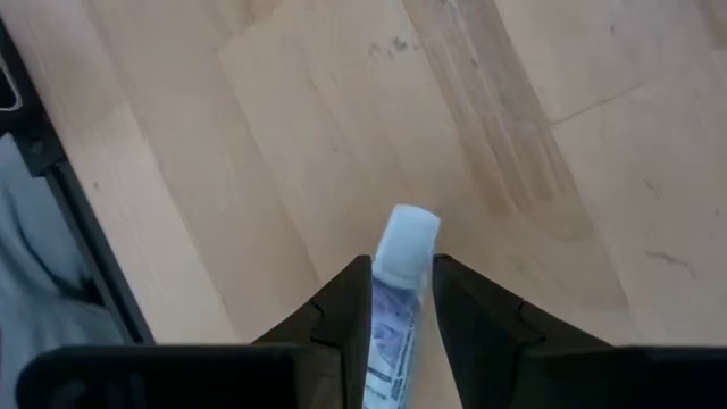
how far away is the white pale-capped tube seen at (398,273) from the camera in this shot
[A] 4.5 inches
[B] 8.8 inches
A
which one is more distant the spot at pixel (344,36) or the spot at pixel (276,330)
[A] the spot at pixel (344,36)
[B] the spot at pixel (276,330)
A
If you measured straight from the spot at pixel (295,210) to the white pale-capped tube seen at (398,273) with a ruler, what would you get?
[A] 1.2 inches
[B] 1.9 inches
B
Relative to the camera, is the spot at pixel (464,35) nearer than the spot at pixel (295,210)?
[A] No
[B] Yes
B
the depth at the spot at pixel (499,378)?
[A] 2.5 inches
[B] 1.3 inches
[C] 5.1 inches
[D] 10.1 inches
A
If you stretched a string from the spot at pixel (361,111) straight to the spot at pixel (464,35), how long would it be?
[A] 1.6 inches
[B] 0.9 inches
[C] 2.7 inches
[D] 4.5 inches
A
In this picture, how far from the camera is the spot at pixel (361,111)?
[A] 2.7 inches
[B] 5.0 inches
B
What is the true 3D distance from the spot at pixel (344,36) to the spot at pixel (499,378)?
[A] 4.3 inches
[B] 2.2 inches
A
